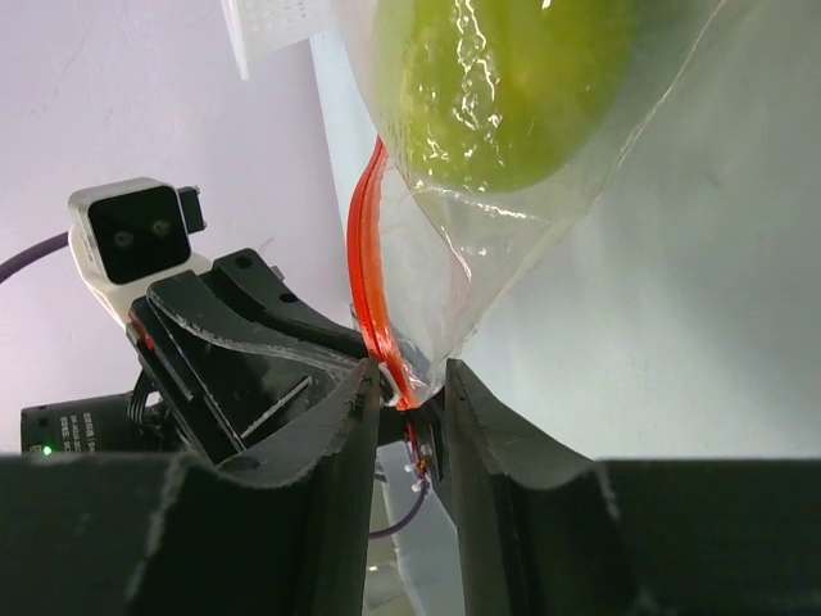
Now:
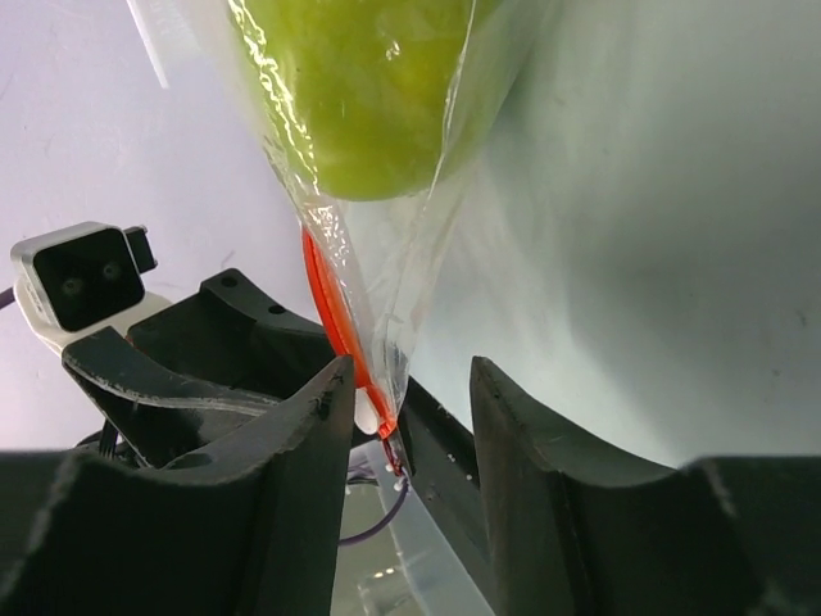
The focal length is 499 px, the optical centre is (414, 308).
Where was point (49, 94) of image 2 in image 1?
[115, 65]
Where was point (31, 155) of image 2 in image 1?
[90, 123]
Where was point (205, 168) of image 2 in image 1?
[256, 153]
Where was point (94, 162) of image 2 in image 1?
[149, 136]
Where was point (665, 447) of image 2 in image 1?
hidden
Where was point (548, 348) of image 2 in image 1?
[635, 395]
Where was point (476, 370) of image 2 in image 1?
on the gripper
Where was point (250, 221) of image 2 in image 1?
[293, 210]
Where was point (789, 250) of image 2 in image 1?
out of view
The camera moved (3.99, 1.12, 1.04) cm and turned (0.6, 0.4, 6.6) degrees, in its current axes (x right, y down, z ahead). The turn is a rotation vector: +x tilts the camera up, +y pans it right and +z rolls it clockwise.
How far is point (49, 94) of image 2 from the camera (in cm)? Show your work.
Same point in image 1: (115, 65)
Lens distortion: small
Corrected for the turn = (115, 65) rotated by (-0.6, -0.4, -6.6) degrees = (86, 106)
Disparity in x = 86 - 49 = 37 px
Pixels from centre = 86 - 414 = -328 px
Depth = (focal length × move right - pixels from centre × move ahead) / disparity = (499 × 3.99 - (-328) × 1.04) / 37 = (1991.01 - (-341.12)) / 37 = 2332.13 / 37 = 63.0 cm
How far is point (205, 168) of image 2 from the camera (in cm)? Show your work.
Same point in image 1: (256, 153)
Lens distortion: small
Corrected for the turn = (256, 153) rotated by (-0.6, -0.4, -6.6) degrees = (236, 178)
Disparity in x = 236 - 205 = 31 px
Pixels from centre = 236 - 414 = -178 px
Depth = (focal length × move right - pixels from centre × move ahead) / disparity = (499 × 3.99 - (-178) × 1.04) / 31 = (1991.01 - (-185.12)) / 31 = 2176.13 / 31 = 70.2 cm
